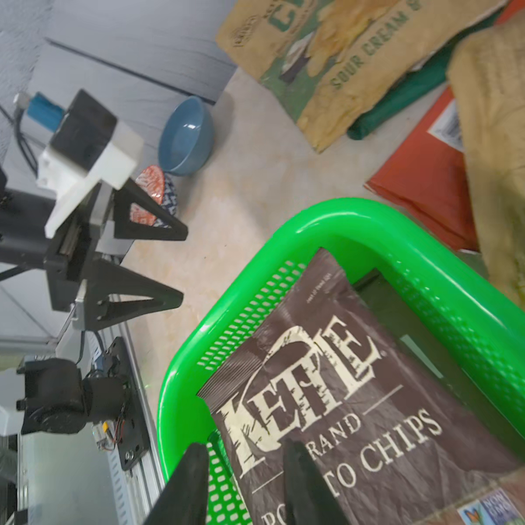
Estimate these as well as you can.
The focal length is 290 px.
**Question:** how far do the fingers have to go forward to get to the green basket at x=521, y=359
(Unit: metres)
**Answer:** 0.038 m

**Question:** From the wrist camera, does the green basket show up left or right of the gripper?
**Answer:** right

**Question:** If I want the jaws centered on the green basket vertically in the wrist view, how far up or down do I go, in metres?
**Answer:** 0.002 m up

